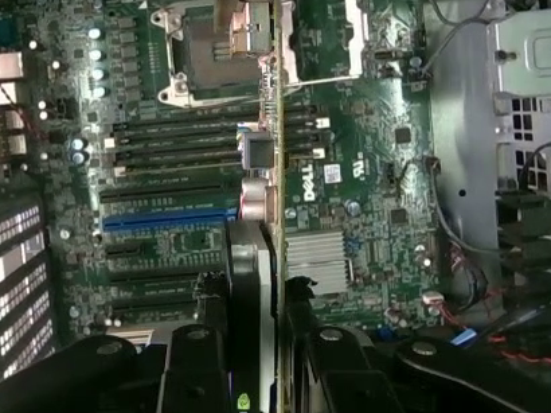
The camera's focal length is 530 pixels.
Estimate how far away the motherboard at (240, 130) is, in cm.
37.5
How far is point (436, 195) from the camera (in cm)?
34.6
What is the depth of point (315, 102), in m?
0.38
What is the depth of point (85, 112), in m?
0.38
